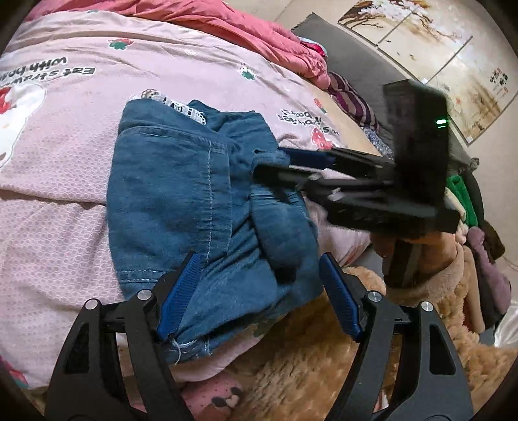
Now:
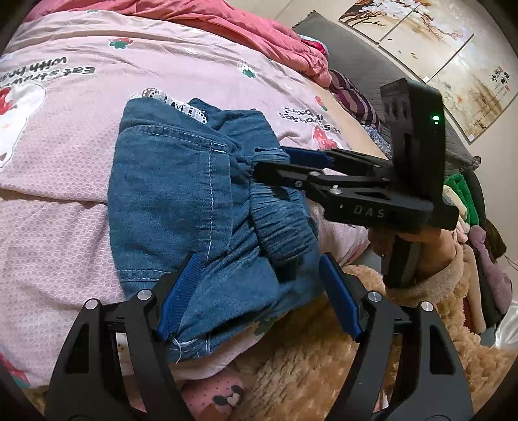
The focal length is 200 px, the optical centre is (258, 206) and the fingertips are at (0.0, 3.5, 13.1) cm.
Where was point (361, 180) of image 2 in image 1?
[362, 184]
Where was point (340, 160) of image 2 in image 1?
[341, 160]
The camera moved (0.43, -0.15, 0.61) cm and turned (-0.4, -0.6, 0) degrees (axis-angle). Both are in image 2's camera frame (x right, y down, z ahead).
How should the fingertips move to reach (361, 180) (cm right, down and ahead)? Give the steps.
In image 1: (362, 184)
Lens distortion: too large to triangulate
Depth by eye: about 12.0 cm
Right of the camera: about 6.9 cm
Down from the camera: about -1.7 cm
From the fingertips = (right, down, depth) - fingertips = (6.9, -1.7, 12.0) - (0.0, 3.5, 13.1) = (6.9, -5.2, -1.1) cm
Is that point where the fingertips would close? no
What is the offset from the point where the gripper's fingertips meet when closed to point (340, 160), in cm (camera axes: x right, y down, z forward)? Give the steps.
In image 1: (341, 160)
Lens distortion: small
Without the rotation = (341, 160) rotated by (0.4, 0.6, 0) degrees = (344, 158)
Disparity in x = 344 - 340 = 4 px, too small to triangulate
Depth by eye: about 18.4 cm
Right of the camera: about 8.2 cm
Down from the camera: about -4.7 cm
From the fingertips = (right, down, depth) - fingertips = (8.2, -4.7, 18.4) - (0.0, 3.5, 13.1) = (8.2, -8.2, 5.3) cm
Is that point where the fingertips would close? no
